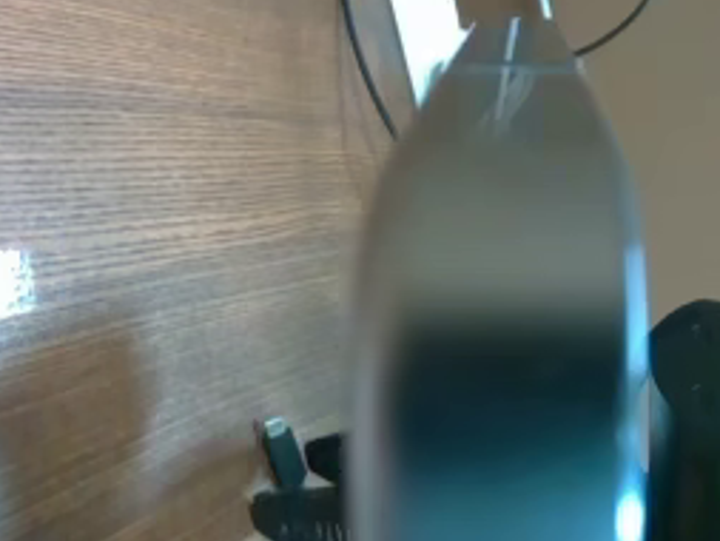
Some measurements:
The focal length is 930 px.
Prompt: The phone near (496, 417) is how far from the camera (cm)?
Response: 5.0

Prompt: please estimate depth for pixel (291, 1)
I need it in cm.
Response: 45.3

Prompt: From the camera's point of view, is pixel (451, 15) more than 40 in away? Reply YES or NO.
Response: NO

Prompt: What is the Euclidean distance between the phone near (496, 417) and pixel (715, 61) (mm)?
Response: 945

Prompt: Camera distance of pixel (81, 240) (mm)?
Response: 310

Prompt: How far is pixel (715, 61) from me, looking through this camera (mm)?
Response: 901

